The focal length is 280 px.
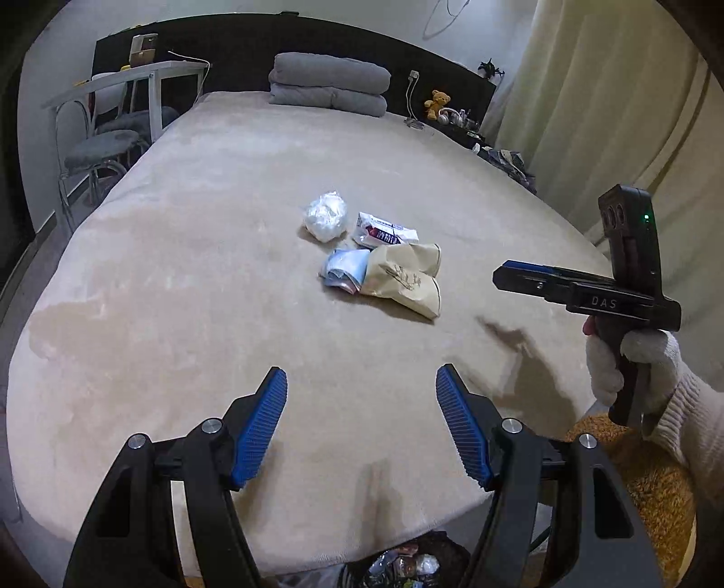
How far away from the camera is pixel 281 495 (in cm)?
13.6

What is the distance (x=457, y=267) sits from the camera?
0.362 m

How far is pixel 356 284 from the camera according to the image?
0.829 feet

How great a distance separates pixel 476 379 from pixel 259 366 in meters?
0.193

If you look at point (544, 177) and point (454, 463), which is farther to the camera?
point (544, 177)

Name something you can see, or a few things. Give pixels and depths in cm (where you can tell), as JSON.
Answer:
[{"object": "beige bed cover", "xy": [181, 271], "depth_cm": 22.6}, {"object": "blue-pink packet", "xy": [343, 269], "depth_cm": 25.1}, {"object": "white printed wrapper", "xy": [382, 230], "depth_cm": 30.5}, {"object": "crumpled clear plastic bag", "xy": [326, 217]}, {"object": "tan paper bag", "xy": [405, 276], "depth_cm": 26.4}, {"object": "folded grey blanket", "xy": [328, 83], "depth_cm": 108.1}]

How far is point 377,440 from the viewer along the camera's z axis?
0.182 m

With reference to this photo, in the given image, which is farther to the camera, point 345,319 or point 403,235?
point 403,235

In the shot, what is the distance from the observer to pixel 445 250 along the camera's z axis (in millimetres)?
382

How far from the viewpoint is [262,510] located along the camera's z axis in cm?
12.5

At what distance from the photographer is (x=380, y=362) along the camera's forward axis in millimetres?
228

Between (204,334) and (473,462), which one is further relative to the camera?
(204,334)

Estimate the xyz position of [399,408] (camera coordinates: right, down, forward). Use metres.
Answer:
(0.027, 0.081, 0.204)

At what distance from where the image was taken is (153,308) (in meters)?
0.190

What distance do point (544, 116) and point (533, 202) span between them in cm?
112.6

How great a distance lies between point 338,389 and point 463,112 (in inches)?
92.83

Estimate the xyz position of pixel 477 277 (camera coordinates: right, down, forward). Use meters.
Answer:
(0.153, -0.034, 0.360)

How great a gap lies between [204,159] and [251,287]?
1.164 feet
